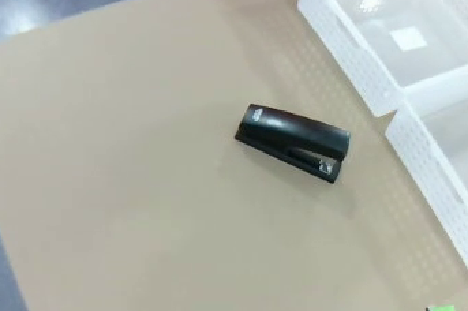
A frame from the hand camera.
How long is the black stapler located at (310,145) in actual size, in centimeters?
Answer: 11.0 centimeters
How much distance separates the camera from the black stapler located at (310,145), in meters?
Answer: 0.496 meters
